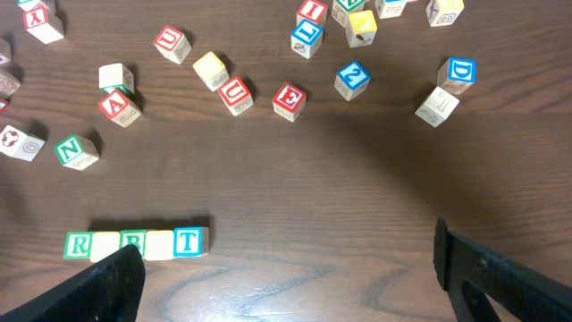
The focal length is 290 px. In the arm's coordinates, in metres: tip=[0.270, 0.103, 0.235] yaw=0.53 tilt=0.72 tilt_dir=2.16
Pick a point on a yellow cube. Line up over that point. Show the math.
Yellow cube: at (159, 238)
Where the gripper would land: (296, 252)
Error right in the image ≈ -0.145 m
Error up in the image ≈ 0.014 m
Image right, in the arm's axes = (cos(yaw), sin(yaw)) = (cos(0.53), sin(0.53)) = (0.863, 0.506)
Image up, in the arm's axes = (-sin(yaw), cos(yaw)) = (-0.506, 0.863)
Move = error right × image right + error up × image up = -0.145 × (0.863, 0.506) + 0.014 × (-0.506, 0.863) = (-0.132, -0.061) m
Goal = tip + move = (0.270, 0.103) + (-0.132, -0.061) = (0.138, 0.042) m
Distance to move = √((-0.132)² + (-0.061)²) = 0.145 m
Already lined up (within 0.02 m)? 0.145 ≥ 0.02, so no
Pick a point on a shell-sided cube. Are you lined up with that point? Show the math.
Shell-sided cube: at (440, 104)
Where the gripper would land: (296, 252)
Error right in the image ≈ 0.168 m
Error up in the image ≈ 0.164 m
Image right, in the arm's axes = (cos(yaw), sin(yaw)) = (cos(0.53), sin(0.53)) = (0.863, 0.506)
Image up, in the arm's axes = (-sin(yaw), cos(yaw)) = (-0.506, 0.863)
Move = error right × image right + error up × image up = 0.168 × (0.863, 0.506) + 0.164 × (-0.506, 0.863) = (0.062, 0.227) m
Goal = tip + move = (0.270, 0.103) + (0.062, 0.227) = (0.332, 0.330) m
Distance to move = √(0.062² + 0.227²) = 0.235 m
Lined up (within 0.02 m)? 0.235 ≥ 0.02, so no
